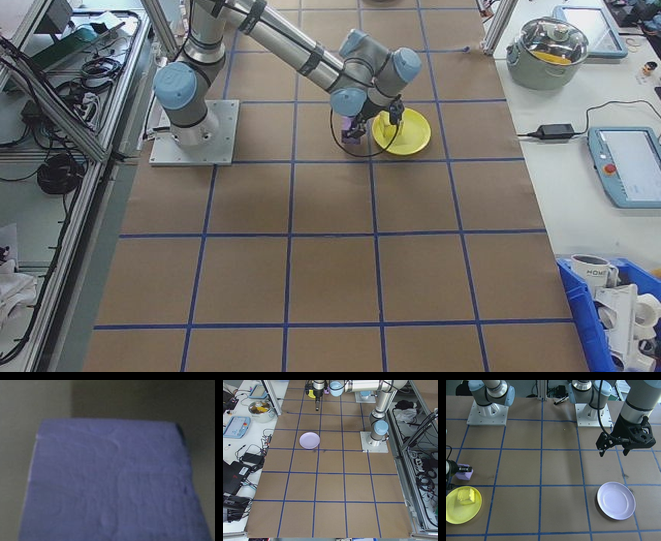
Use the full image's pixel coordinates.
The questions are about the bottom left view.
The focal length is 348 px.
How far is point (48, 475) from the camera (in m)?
0.114
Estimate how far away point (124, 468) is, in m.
0.116
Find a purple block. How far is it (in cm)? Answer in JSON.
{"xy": [116, 501], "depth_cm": 10.6}
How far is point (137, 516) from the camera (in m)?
0.102
